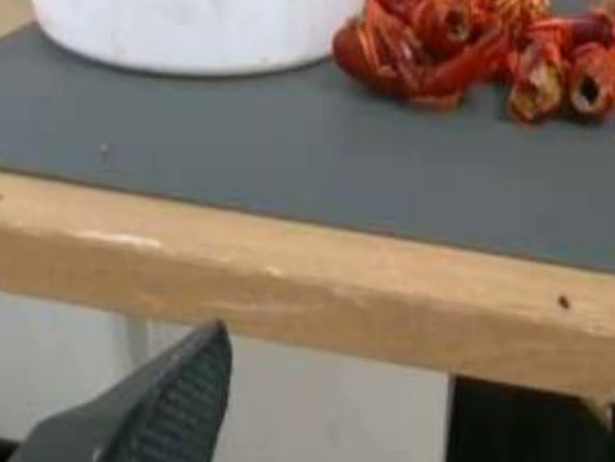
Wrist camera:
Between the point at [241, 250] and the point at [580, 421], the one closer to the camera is the point at [241, 250].
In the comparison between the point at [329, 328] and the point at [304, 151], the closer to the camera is the point at [329, 328].
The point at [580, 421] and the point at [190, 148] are 43.7 inches apart.
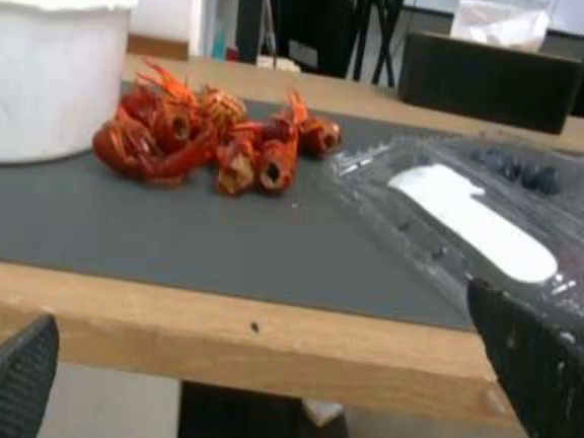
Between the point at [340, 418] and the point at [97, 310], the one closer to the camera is the point at [97, 310].
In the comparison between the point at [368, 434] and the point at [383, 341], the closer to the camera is the point at [383, 341].
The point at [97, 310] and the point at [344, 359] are 4.7 inches apart.
